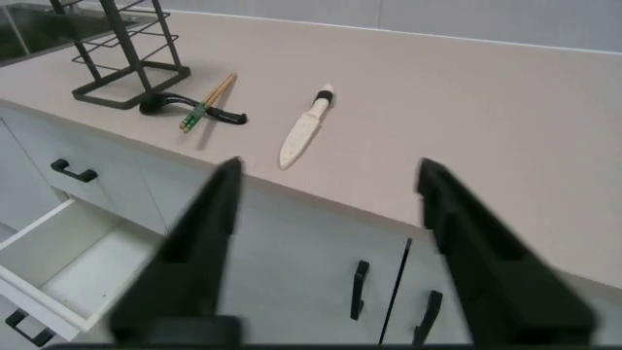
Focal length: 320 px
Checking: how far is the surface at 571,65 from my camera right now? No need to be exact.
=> 58 centimeters.
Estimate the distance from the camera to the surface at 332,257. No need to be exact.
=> 39 centimeters.
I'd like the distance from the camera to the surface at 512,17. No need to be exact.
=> 66 centimeters.
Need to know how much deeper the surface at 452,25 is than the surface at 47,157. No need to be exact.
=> 9 centimeters.
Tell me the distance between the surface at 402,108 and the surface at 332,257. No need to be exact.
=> 23 centimeters.
